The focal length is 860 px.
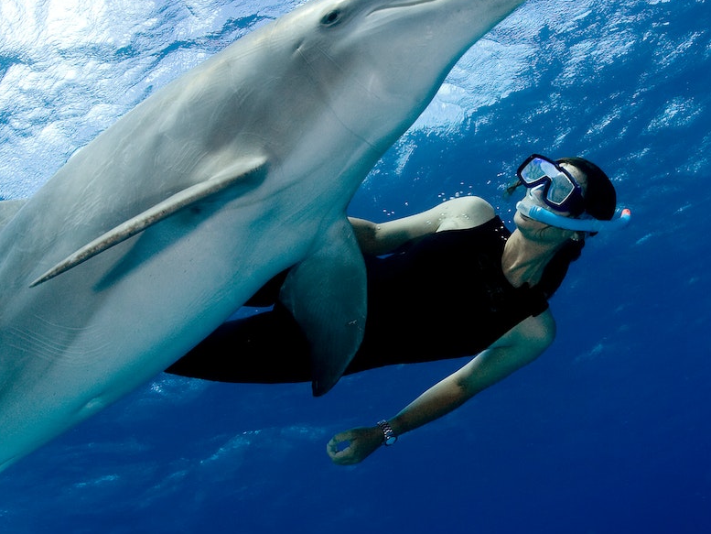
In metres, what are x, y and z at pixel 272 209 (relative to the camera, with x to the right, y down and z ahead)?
(-0.24, -0.18, 2.66)

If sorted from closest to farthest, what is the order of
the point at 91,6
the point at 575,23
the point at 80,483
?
the point at 91,6, the point at 575,23, the point at 80,483

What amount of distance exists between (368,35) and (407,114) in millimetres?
261

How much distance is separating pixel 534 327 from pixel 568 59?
9.51 meters

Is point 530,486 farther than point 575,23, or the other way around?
point 530,486

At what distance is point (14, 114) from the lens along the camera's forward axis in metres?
11.1

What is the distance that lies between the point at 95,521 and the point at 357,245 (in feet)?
84.7

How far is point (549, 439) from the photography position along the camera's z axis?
29180 millimetres

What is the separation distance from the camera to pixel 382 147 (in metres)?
2.65

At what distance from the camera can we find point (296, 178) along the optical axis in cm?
262

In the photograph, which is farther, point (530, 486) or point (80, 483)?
point (530, 486)

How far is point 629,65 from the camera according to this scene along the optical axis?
1297cm

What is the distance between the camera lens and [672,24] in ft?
40.8

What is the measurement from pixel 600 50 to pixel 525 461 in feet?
69.3

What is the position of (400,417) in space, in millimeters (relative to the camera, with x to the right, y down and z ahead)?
(216, 660, 3897)

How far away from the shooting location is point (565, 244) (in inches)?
133

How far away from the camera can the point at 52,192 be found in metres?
3.12

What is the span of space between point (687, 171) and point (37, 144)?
11.7 m

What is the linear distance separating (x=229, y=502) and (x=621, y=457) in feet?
53.3

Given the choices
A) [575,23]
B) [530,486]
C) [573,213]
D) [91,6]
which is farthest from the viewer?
[530,486]

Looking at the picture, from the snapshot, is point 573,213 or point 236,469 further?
point 236,469

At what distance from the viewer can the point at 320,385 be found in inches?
130

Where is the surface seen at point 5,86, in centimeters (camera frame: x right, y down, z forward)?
(-411, -218, 1064)
